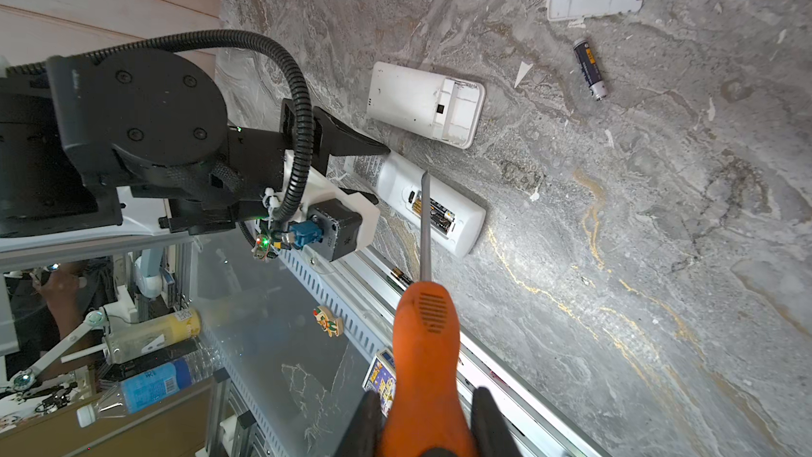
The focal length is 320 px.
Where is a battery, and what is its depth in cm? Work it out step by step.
Position in the image: (582, 46)
Endpoints: (579, 40), (601, 99)
Apparent span = √((601 − 579)² + (99 − 40)²) = 63 px
True span ≈ 4.2 cm
Distance = focal length × true span / apparent span = 320 × 4.2 / 63 = 21.3 cm
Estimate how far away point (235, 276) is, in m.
0.638
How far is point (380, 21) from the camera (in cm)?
34.1
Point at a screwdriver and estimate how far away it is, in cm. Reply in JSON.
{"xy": [428, 432], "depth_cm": 7.0}
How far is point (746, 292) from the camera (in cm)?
19.8
